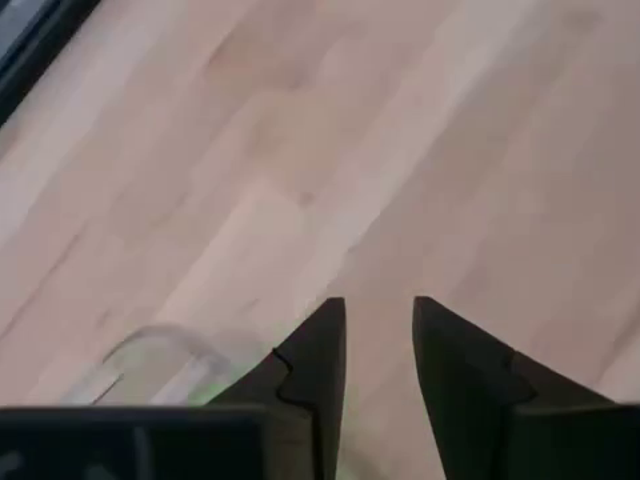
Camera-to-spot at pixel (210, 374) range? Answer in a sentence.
I'd estimate 32.1 cm.

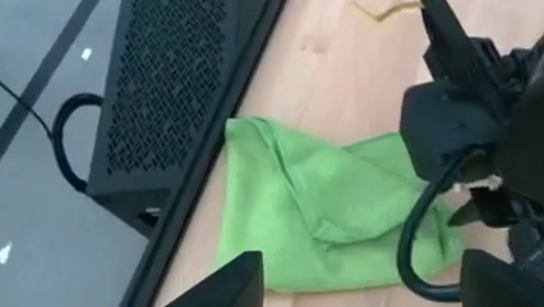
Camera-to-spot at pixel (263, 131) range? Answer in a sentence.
I'd estimate 44.3 cm.

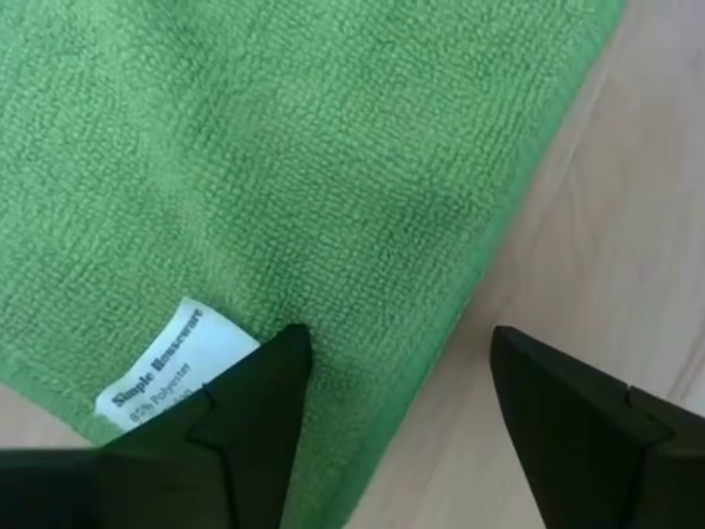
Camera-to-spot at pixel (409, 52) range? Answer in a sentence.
I'd estimate 9.4 cm.

